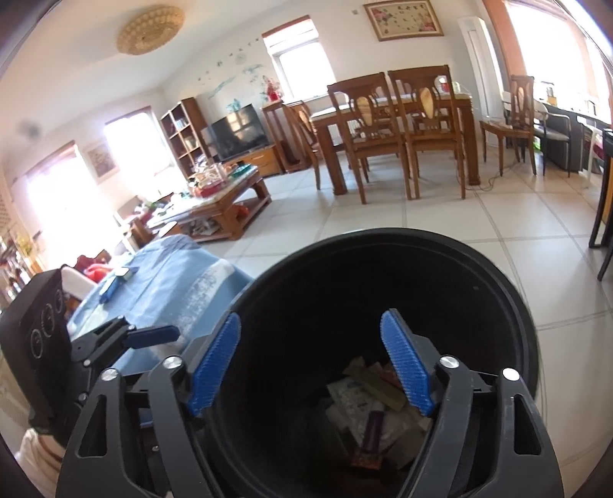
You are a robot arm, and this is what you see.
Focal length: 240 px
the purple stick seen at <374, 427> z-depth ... 29.7 centimeters
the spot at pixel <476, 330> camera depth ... 19.0 centimeters
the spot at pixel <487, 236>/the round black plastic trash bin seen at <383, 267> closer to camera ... the round black plastic trash bin seen at <383, 267>
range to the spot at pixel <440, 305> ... 24.0 centimeters
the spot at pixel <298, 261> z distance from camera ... 28.5 centimeters
